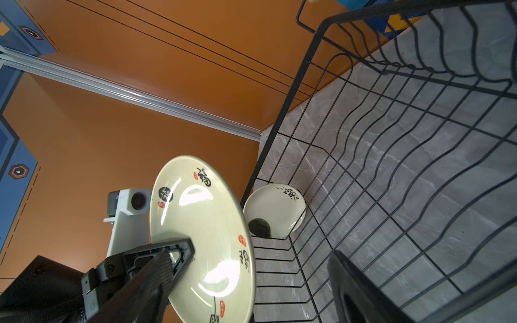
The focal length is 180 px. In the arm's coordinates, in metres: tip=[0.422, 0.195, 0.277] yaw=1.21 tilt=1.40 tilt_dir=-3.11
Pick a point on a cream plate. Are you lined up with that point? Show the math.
Cream plate: at (275, 203)
Spot straight below the gripper: (491, 282)
Error right in the picture ≈ -0.259 m
Error up in the picture ≈ 0.176 m
Picture right, in the arm's axes = (cos(yaw), sin(yaw)) = (cos(1.21), sin(1.21)) = (0.353, 0.936)
Picture up, in the arm's axes = (-sin(yaw), cos(yaw)) = (-0.936, 0.353)
Move = error right · picture right + error up · picture up = -0.259 · (0.353, 0.936) + 0.176 · (-0.936, 0.353) = (-0.256, -0.180) m
Goal = tip + move = (0.422, 0.195) + (-0.256, -0.180) = (0.166, 0.015) m
Distance to move = √((-0.256)² + (-0.180)²) = 0.313 m
Lined up (within 0.02 m)? 0.313 ≥ 0.02, so no
